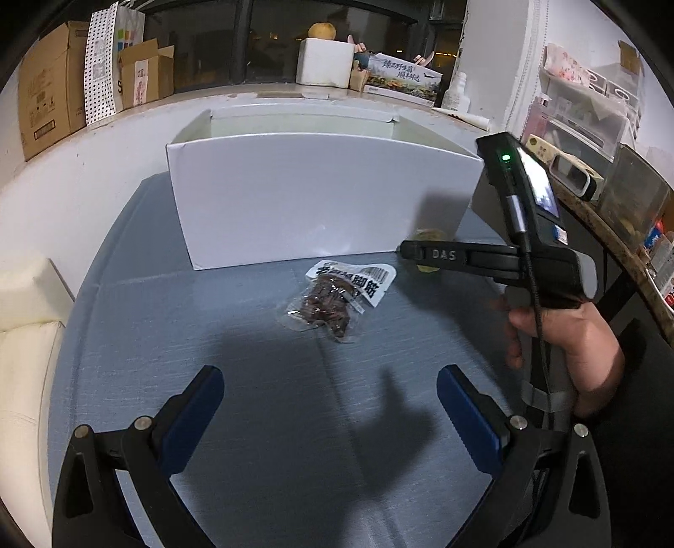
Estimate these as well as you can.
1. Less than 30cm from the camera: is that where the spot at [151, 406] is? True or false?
True
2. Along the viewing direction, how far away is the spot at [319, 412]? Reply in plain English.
The distance from the camera to the spot at [319, 412] is 15.0cm.
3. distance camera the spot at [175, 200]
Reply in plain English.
The spot at [175, 200] has a depth from the camera of 16.1cm.
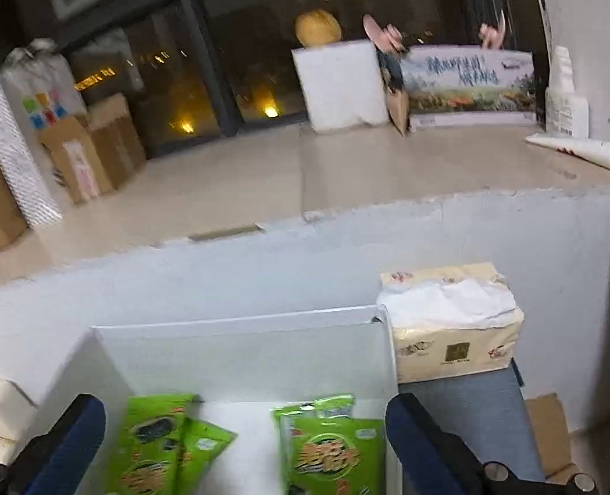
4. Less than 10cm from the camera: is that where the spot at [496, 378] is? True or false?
False
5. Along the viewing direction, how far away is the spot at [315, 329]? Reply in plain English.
The distance from the camera to the spot at [315, 329] is 28.1cm.
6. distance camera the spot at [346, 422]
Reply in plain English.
The spot at [346, 422] has a depth from the camera of 27.8cm.
